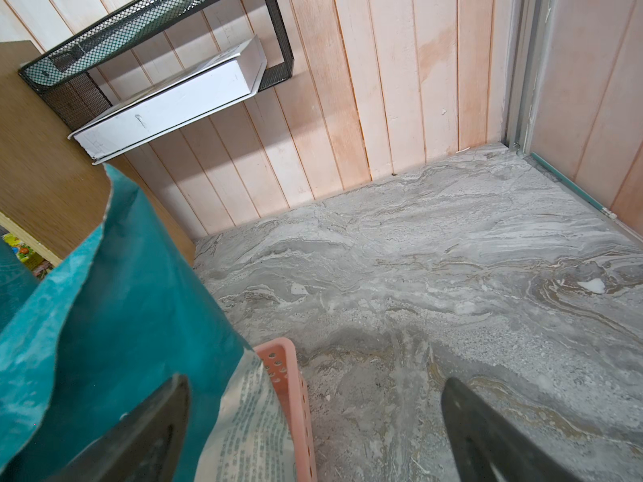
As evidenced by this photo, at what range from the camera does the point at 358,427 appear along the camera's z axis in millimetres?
282

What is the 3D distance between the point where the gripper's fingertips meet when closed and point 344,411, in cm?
23.7

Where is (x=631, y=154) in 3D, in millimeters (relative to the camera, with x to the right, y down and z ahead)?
(384, -101, 344)

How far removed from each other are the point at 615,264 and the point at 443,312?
193 millimetres

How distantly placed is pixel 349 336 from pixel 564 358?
0.716 feet

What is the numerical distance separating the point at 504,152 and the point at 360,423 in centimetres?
50.5

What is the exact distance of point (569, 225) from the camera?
36.6 centimetres

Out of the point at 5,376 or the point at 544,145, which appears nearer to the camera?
the point at 5,376

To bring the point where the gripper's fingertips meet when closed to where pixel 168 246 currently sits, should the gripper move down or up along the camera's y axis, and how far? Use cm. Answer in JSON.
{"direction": "up", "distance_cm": 4.7}

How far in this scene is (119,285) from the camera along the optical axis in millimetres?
101

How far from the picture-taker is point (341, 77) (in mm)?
469

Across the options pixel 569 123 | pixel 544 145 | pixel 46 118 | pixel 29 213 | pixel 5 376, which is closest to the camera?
pixel 5 376

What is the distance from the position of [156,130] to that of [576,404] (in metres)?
0.54

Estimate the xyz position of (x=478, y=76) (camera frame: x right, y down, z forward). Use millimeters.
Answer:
(278, -272, 482)

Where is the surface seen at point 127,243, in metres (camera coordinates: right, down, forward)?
(-0.076, 0.001, 0.103)

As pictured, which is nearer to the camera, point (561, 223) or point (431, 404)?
point (431, 404)

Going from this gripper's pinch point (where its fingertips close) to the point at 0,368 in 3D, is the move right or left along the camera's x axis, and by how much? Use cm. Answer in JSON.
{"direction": "left", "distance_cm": 10.1}

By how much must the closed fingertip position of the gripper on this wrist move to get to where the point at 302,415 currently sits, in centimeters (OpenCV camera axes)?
(-1.5, 9.2, 14.0)

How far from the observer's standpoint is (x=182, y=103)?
1.114ft

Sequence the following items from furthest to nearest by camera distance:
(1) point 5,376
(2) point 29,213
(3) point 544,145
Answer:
1. (3) point 544,145
2. (2) point 29,213
3. (1) point 5,376

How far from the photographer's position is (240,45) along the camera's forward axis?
0.38 m

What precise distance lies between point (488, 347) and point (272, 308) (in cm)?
29.1

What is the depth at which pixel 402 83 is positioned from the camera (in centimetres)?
48.1

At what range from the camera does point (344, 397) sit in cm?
30.6

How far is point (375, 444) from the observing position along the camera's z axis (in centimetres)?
26.8

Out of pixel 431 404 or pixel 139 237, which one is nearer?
pixel 139 237

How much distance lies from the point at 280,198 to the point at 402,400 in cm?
43.4
